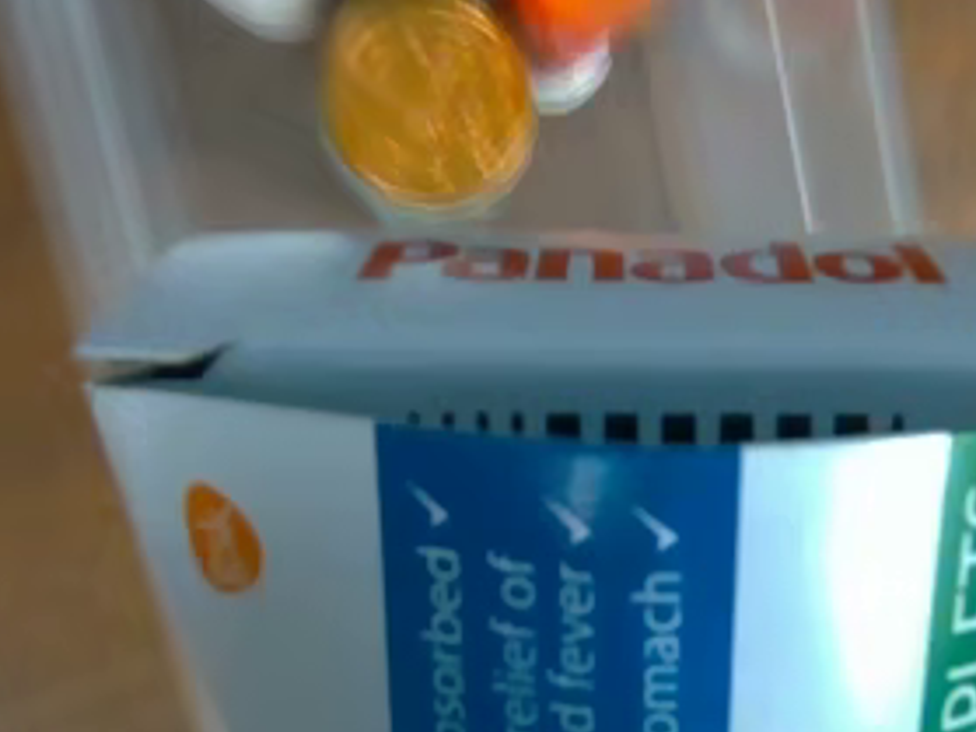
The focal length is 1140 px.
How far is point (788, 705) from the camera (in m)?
0.055
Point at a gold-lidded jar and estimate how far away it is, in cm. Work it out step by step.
Location: (428, 92)
Opposite edges: (323, 98), (529, 98)
Size in the image = 529 - 323 = 206 px
Real size: about 4.0 cm
Distance = focal length * real size / size in the image = 1140 * 4.0 / 206 = 22.1 cm
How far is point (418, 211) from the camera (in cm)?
23.1
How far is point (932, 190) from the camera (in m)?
0.307
